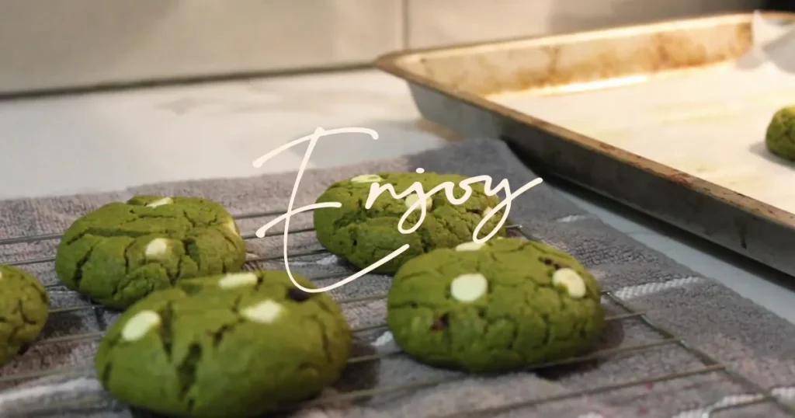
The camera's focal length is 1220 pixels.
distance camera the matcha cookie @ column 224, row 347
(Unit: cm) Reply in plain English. The camera sees the matcha cookie @ column 224, row 347 at a depth of 36.1 cm.
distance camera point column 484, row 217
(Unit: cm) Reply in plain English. The camera sees point column 484, row 217 at a depth of 46.4 cm.
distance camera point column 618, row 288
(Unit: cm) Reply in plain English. The camera sees point column 618, row 288 at a depth of 43.7 cm.
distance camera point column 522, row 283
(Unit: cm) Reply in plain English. The camera sees point column 522, row 283 at a depth of 39.3 cm.
